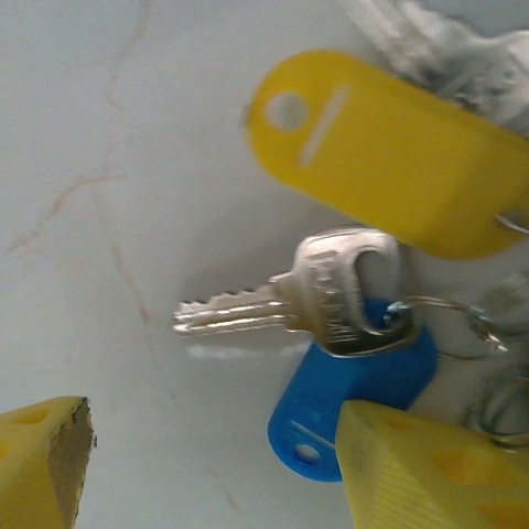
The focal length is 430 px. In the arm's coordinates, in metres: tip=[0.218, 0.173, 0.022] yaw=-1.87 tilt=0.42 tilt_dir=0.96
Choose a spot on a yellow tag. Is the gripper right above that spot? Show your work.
Yellow tag: pixel (399, 154)
Where the gripper would land: (232, 392)
Error right in the picture ≈ 0.028 m
Error up in the picture ≈ 0.057 m
Picture right, in the arm's axes = (cos(yaw), sin(yaw)) = (cos(-1.87), sin(-1.87)) = (-0.295, -0.956)
Picture up, in the arm's axes = (-sin(yaw), cos(yaw)) = (0.956, -0.295)
Move = error right · picture right + error up · picture up = 0.028 · (-0.295, -0.956) + 0.057 · (0.956, -0.295) = (0.046, -0.044) m
New position = tip + move = (0.218, 0.173) + (0.046, -0.044) = (0.264, 0.129) m
Length of the move = √(0.046² + (-0.044)²) = 0.064 m
Lined up (within 0.02 m)? 0.064 ≥ 0.02, so no
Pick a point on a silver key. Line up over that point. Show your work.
Silver key: pixel (334, 291)
Where the gripper would land: (232, 392)
Error right in the picture ≈ 0.021 m
Error up in the picture ≈ 0.031 m
Picture right, in the arm's axes = (cos(yaw), sin(yaw)) = (cos(-1.87), sin(-1.87)) = (-0.295, -0.956)
Picture up, in the arm's axes = (-sin(yaw), cos(yaw)) = (0.956, -0.295)
Move = error right · picture right + error up · picture up = 0.021 · (-0.295, -0.956) + 0.031 · (0.956, -0.295) = (0.023, -0.029) m
New position = tip + move = (0.218, 0.173) + (0.023, -0.029) = (0.241, 0.144) m
Length of the move = √(0.023² + (-0.029)²) = 0.037 m
Lined up already (within 0.02 m)? 0.037 ≥ 0.02, so no
